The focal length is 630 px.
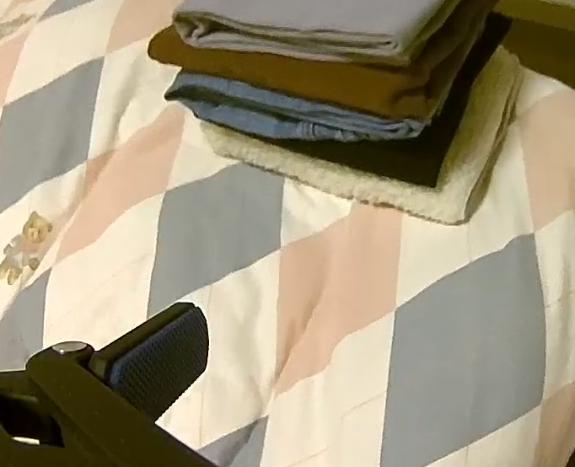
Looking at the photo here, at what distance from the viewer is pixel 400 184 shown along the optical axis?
1.772ft

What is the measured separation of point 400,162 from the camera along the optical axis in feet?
1.71

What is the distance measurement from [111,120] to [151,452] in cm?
68.7

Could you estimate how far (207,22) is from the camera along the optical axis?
50.4 cm

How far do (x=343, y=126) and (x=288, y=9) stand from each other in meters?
0.10

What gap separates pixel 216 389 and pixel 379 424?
143mm

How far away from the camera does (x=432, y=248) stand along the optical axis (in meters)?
0.52

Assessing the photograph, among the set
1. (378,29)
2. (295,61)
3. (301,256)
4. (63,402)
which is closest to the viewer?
(63,402)

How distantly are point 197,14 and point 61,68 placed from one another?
320 millimetres

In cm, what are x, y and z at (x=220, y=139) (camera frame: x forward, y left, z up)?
(63.0, 6.9, 9.3)

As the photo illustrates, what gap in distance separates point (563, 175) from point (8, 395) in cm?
53.4

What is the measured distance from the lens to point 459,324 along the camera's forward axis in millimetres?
462

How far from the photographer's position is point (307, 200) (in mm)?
600

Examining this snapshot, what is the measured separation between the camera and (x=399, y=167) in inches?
20.66

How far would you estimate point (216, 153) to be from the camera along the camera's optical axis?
0.66 metres

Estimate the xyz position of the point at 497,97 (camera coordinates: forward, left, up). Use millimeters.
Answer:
(575, -201, 131)

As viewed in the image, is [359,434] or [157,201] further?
[157,201]

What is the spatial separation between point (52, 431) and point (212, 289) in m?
0.47

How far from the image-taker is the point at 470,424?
0.42 meters

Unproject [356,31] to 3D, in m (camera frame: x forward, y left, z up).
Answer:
(0.419, -0.045, 0.139)

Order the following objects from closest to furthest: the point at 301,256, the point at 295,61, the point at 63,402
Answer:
the point at 63,402
the point at 295,61
the point at 301,256

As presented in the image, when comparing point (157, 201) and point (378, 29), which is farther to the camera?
point (157, 201)
